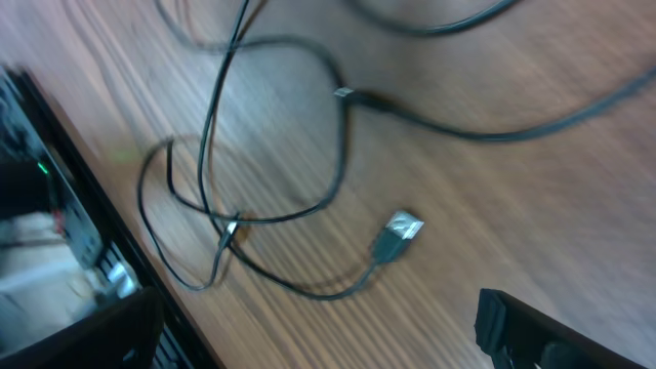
<question>Planning a pinch grasp on the black USB plug @ (397,235): how wide is it?</question>
<answer>1.6 cm</answer>
<question>Tell me the distance between the camera and the black USB plug @ (397,235).
[A] 18.3 cm
[B] 9.4 cm
[C] 35.6 cm</question>
<answer>A</answer>
